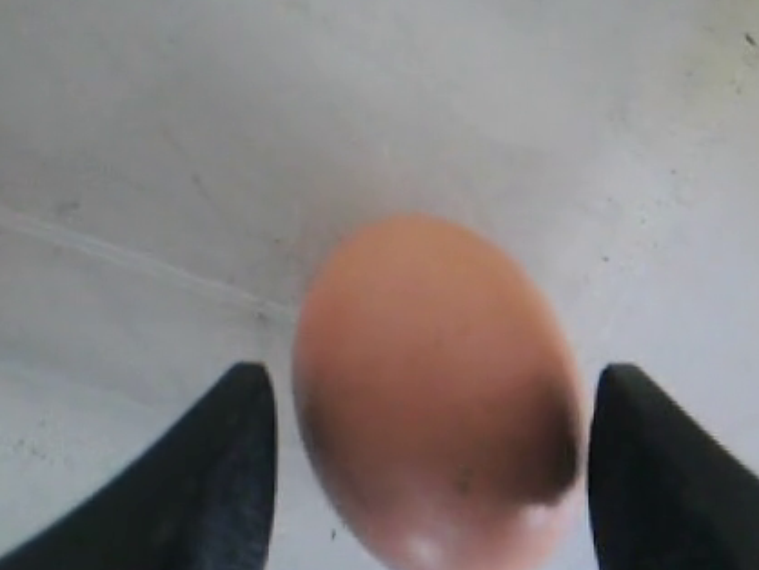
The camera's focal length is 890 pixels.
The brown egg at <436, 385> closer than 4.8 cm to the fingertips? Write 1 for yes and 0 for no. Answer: 1
